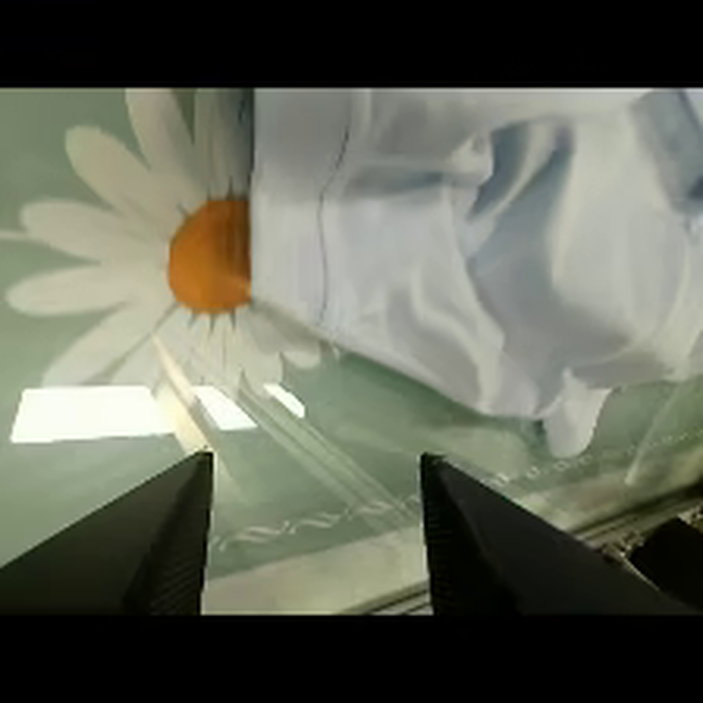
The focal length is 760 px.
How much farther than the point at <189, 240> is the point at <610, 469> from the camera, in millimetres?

314 mm.

